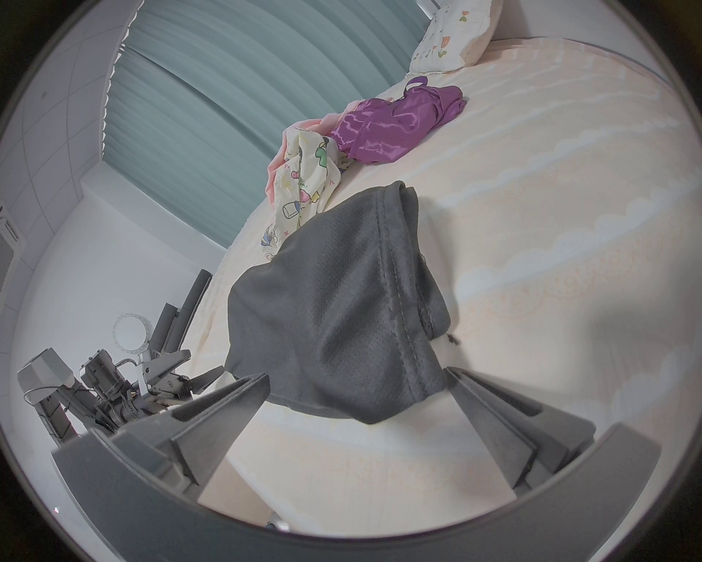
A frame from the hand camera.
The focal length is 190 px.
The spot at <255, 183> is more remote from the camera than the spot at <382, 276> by 157.0 cm.
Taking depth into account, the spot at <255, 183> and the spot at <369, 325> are 211.1 cm apart.
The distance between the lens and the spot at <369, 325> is 8.7 cm.
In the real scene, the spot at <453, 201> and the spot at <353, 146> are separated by 19.4 cm, point to point.
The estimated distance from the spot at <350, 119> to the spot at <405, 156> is 11.0 cm.
